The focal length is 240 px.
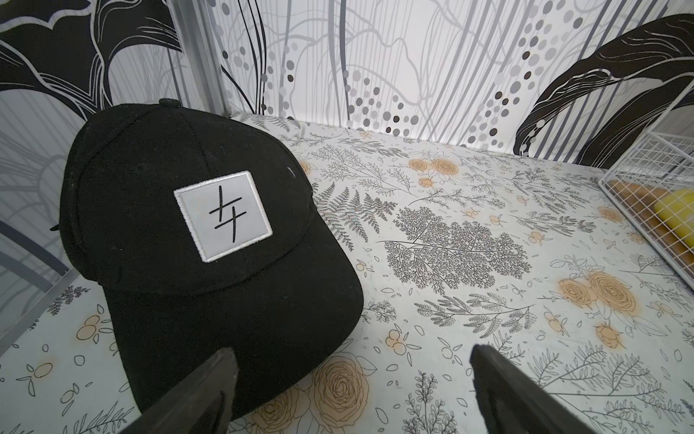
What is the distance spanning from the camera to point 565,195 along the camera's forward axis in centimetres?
34.6

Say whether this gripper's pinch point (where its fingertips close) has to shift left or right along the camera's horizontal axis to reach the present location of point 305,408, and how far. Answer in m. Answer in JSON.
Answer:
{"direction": "left", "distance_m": 0.029}

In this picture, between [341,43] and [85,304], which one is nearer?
[85,304]

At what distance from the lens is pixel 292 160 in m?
0.227

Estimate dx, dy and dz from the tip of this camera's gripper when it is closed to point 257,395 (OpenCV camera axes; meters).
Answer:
(-0.054, 0.045, 0.045)

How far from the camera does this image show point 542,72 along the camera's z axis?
0.365 meters

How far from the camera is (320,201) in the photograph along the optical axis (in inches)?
11.13

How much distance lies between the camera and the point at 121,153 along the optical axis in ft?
0.517

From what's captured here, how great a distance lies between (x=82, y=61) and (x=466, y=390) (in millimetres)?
429

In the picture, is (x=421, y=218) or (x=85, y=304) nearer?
(x=85, y=304)

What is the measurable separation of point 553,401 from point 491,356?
19 mm

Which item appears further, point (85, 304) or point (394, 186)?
point (394, 186)

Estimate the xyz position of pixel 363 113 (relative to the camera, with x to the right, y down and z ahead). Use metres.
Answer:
(0.021, -0.171, 0.427)

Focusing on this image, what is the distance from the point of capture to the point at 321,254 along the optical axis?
0.213m

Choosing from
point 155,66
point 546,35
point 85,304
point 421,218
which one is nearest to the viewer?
point 85,304

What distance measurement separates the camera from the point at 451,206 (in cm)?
30.3

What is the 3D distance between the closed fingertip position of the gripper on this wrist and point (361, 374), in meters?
0.092

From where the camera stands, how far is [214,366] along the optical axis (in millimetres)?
84

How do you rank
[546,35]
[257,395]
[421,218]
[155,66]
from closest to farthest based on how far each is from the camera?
[257,395] < [421,218] < [155,66] < [546,35]

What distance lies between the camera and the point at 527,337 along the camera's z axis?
0.201 meters

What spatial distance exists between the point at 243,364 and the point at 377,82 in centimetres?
39.3

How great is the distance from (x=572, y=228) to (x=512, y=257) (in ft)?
0.376

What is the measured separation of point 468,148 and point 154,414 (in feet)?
1.625

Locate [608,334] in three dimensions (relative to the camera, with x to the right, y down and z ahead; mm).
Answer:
(223, 94, 211)

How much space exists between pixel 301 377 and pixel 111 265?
5.46 inches

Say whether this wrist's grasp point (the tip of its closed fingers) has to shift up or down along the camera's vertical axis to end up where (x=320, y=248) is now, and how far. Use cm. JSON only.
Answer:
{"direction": "up", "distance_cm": 2.5}

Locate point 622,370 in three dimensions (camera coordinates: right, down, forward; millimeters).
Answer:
(214, 112, 191)
